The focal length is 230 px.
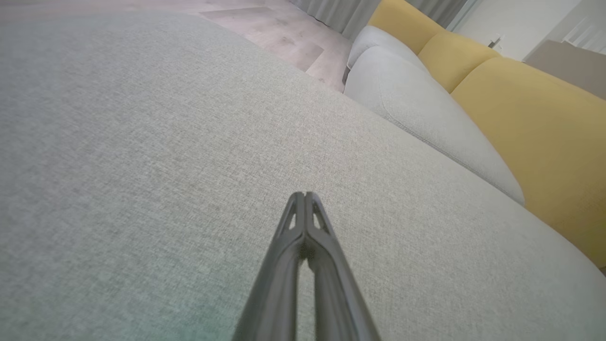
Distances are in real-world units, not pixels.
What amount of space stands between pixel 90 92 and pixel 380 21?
9.534 feet

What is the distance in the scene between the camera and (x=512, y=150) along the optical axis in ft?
2.79

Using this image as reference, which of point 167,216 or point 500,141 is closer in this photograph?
point 167,216

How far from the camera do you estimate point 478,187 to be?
1.200 ft

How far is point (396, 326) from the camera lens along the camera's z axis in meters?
0.14

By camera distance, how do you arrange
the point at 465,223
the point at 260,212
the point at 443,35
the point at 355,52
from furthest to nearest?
the point at 443,35 > the point at 355,52 > the point at 465,223 > the point at 260,212

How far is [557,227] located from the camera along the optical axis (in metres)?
0.63

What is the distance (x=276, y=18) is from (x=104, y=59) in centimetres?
241.8

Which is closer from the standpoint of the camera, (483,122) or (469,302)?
(469,302)

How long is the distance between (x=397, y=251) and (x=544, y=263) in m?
0.27

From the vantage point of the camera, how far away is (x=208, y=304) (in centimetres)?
11.1

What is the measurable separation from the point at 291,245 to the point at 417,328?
13.1 cm

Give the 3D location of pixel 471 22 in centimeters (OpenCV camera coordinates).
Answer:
(179.8, -168.6, 236.8)

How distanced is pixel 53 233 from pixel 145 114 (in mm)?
96

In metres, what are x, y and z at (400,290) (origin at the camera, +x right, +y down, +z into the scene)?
(0.068, 0.077, 0.161)

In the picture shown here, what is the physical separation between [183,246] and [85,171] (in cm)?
6.9

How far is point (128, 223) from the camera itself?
0.12 meters

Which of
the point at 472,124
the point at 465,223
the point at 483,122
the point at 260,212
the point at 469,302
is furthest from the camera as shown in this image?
the point at 483,122

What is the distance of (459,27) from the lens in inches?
102.02

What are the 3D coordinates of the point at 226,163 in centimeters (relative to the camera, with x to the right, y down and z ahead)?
(-5.5, -1.3, 16.6)

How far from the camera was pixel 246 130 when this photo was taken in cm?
19.8

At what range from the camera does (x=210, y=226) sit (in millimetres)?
134

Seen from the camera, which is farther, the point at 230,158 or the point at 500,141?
the point at 500,141
